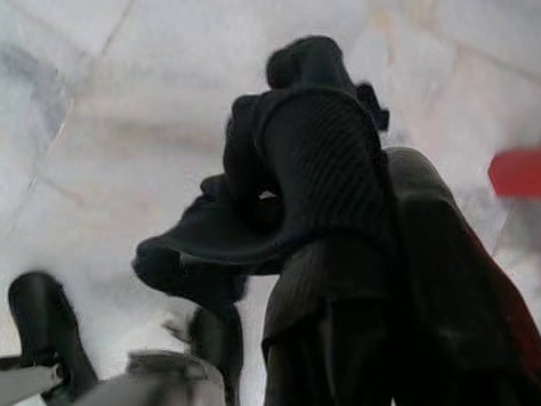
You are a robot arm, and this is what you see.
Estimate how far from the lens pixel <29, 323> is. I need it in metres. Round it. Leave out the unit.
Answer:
0.61
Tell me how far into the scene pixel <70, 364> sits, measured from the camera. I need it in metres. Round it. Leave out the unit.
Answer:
0.61
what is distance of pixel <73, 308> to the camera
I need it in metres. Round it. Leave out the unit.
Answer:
0.65
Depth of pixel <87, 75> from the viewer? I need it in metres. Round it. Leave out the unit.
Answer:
0.64
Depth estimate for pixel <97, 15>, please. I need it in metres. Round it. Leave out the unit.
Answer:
0.64
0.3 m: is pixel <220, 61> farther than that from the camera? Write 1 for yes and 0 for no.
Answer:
1
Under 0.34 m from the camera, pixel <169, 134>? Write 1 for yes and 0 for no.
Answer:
0
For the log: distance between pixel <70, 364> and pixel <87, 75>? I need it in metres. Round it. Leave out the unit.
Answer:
0.38
